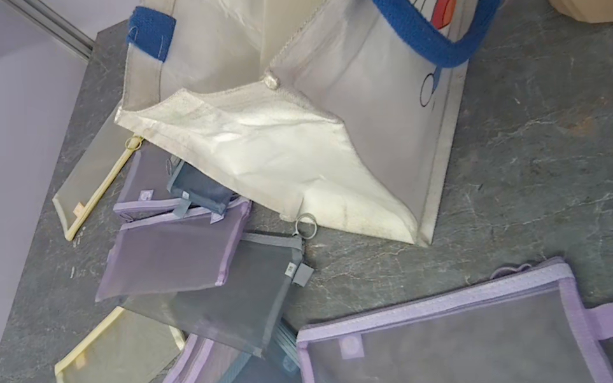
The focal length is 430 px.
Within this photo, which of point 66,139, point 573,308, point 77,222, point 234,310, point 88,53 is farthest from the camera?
point 88,53

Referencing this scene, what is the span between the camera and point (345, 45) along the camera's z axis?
0.848ft

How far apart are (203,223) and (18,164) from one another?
471mm

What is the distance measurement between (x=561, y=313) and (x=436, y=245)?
91 mm

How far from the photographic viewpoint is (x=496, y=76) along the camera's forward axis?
1.385ft

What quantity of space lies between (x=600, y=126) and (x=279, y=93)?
0.271m

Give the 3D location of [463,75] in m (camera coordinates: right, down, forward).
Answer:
(0.134, -0.097, 0.432)

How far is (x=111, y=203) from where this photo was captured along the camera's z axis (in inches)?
24.64

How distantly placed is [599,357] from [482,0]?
247 millimetres

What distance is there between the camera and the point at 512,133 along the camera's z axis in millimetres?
400

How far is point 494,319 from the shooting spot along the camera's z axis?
14.05 inches

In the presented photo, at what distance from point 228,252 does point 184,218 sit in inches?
4.09

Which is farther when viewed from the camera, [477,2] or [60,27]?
[60,27]

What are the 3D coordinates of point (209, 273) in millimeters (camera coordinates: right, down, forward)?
(-103, 80, 437)

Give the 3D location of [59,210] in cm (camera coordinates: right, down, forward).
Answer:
(-43.1, 3.0, 67.5)

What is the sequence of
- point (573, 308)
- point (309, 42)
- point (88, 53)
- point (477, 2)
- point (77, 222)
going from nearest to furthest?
point (309, 42) → point (573, 308) → point (477, 2) → point (77, 222) → point (88, 53)

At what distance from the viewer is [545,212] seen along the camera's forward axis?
369 millimetres

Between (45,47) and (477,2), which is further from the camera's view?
(45,47)

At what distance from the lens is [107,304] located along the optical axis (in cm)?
55.4

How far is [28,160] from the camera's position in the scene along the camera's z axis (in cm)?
72.2

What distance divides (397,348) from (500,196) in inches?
5.52

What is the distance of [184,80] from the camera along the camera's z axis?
0.345m

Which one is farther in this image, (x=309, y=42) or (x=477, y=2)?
(x=477, y=2)
